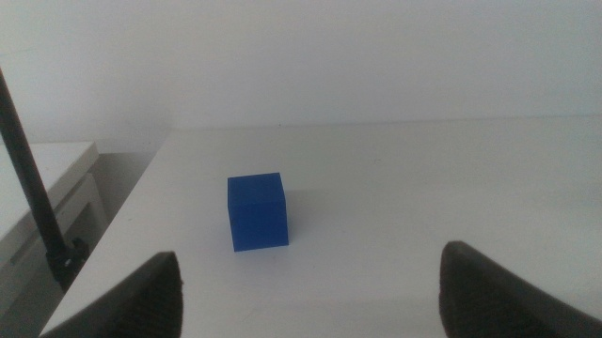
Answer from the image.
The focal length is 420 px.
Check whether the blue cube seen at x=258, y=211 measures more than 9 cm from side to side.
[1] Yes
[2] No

2

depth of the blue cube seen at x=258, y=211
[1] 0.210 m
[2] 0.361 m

2

